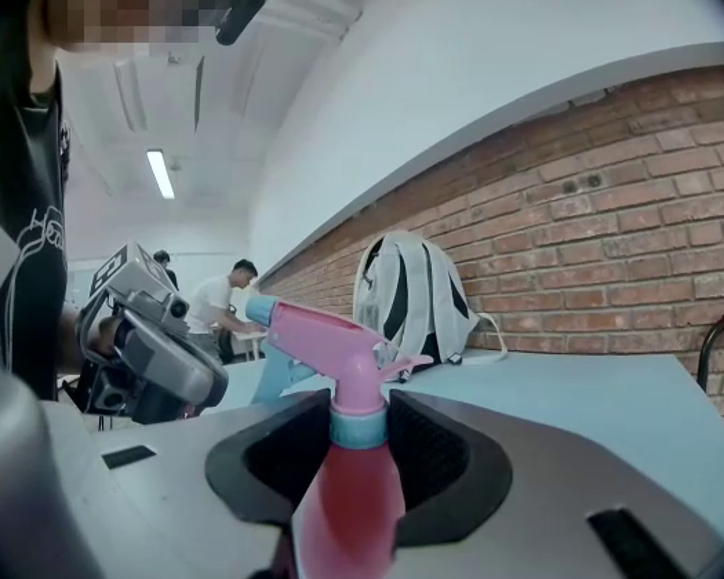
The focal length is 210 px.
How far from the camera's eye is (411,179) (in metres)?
0.824

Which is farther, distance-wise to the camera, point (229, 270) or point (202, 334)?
point (229, 270)

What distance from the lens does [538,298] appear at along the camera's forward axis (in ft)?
1.598

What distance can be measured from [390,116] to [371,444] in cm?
100.7

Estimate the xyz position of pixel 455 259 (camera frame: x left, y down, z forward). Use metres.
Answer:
(-0.333, -0.106, 0.700)

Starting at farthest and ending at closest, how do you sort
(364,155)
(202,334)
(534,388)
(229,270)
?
1. (229,270)
2. (202,334)
3. (364,155)
4. (534,388)

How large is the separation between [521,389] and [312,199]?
142.1 cm

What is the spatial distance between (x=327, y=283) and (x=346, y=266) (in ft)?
0.937

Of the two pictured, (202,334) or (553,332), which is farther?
(202,334)

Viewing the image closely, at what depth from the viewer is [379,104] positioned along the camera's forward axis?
2.445ft

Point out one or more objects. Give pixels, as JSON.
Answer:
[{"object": "pink translucent plastic spray bottle", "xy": [342, 524]}]

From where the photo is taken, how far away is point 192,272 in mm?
3202

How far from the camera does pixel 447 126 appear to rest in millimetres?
528

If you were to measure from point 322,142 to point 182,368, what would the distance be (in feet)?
4.868

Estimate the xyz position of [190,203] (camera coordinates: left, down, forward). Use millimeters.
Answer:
(3347, -1703, 3239)

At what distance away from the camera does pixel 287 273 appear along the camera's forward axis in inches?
90.93

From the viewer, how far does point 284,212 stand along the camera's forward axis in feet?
5.925

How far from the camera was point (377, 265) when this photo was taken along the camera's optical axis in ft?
1.803
